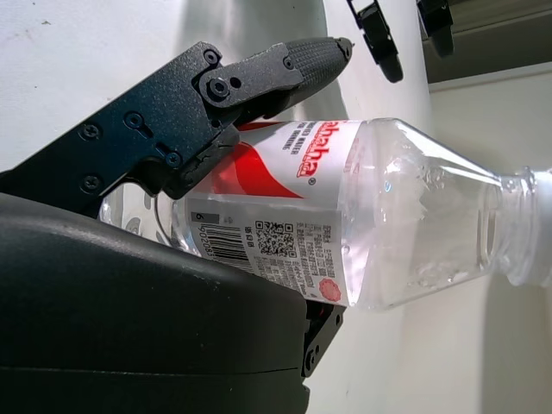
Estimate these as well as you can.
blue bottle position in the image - not in view
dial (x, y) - not in frame
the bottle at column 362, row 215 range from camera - 9 cm
